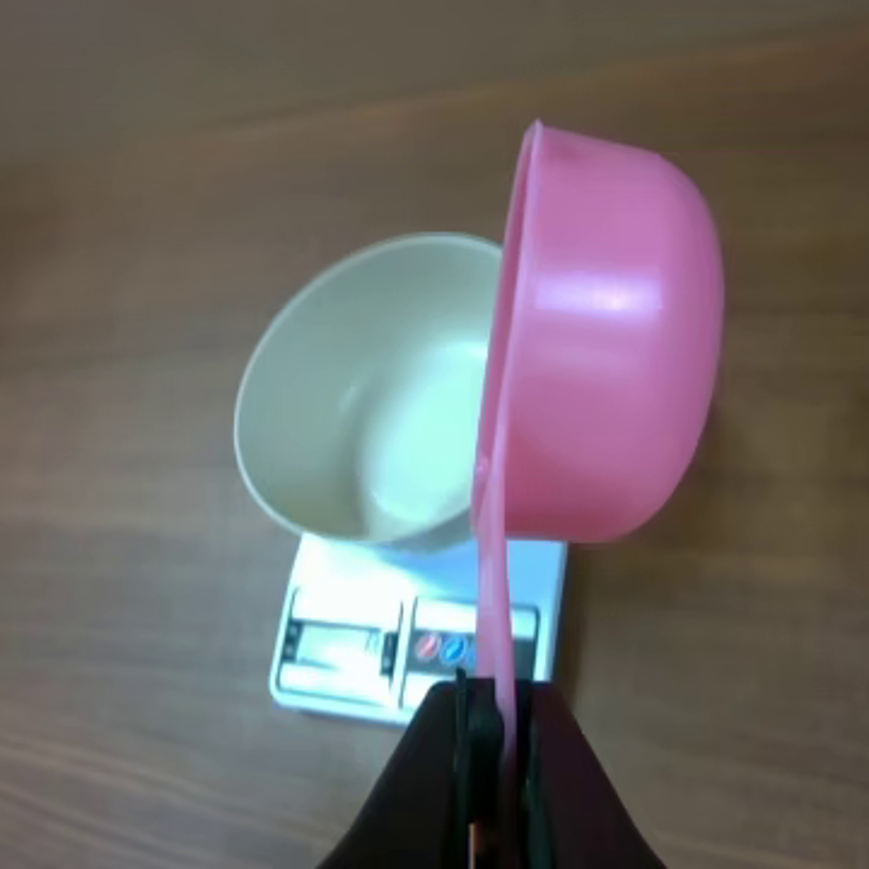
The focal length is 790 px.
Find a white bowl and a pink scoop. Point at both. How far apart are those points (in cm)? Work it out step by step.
White bowl: pixel (363, 382), depth ≈ 44.4 cm
Pink scoop: pixel (609, 310), depth ≈ 10.2 cm
Gap across the image ≈ 9.1 cm
Depth gap = 44.4 - 10.2 = 34.2 cm
Straight-line distance = √(gap across the image² + depth gap²) = √(9.1² + 34.2²) = 35.4 cm
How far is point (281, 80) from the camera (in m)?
0.65
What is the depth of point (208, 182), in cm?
67.2
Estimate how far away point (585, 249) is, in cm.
10.3
